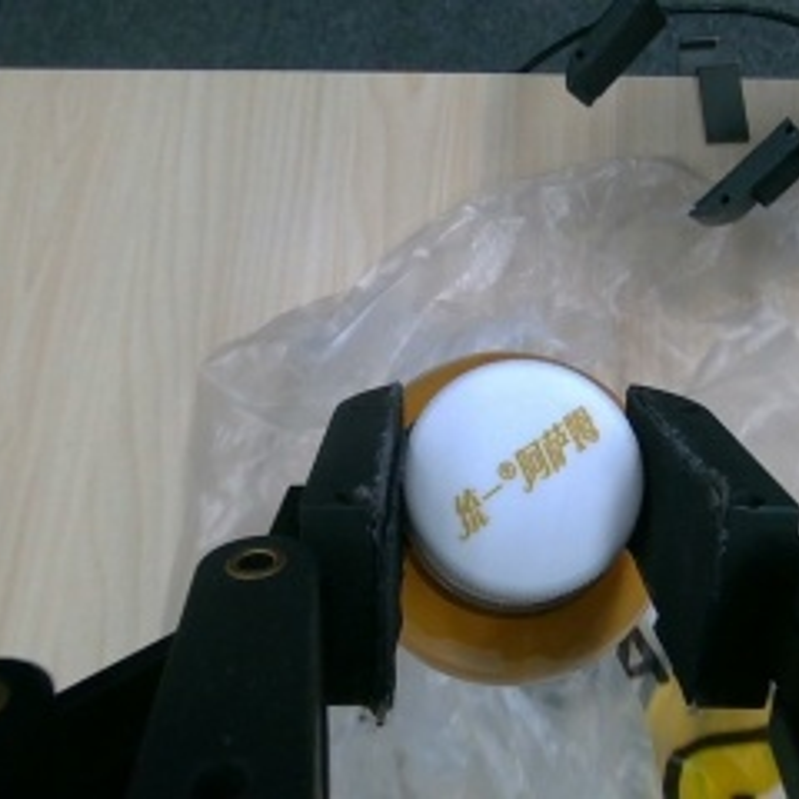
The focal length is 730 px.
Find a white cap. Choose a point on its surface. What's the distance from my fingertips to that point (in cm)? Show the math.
Where the fingertips would meet: pixel (514, 447), depth: about 11.4 cm
White cap: pixel (524, 474), depth: about 8.6 cm
Forward = object depth - fingertip depth = 8.6 - 11.4 = -2.8 cm
Right of the fingertips: about -0.1 cm
Down from the fingertips: about 0.1 cm
Total distance = sqrt(forward^2 + right^2 + down^2) = sqrt((-2.8)^2 + (-0.1)^2 + 0.1^2) = 2.8 cm
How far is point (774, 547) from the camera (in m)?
0.07
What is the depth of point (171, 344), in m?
0.35
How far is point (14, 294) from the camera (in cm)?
36.6
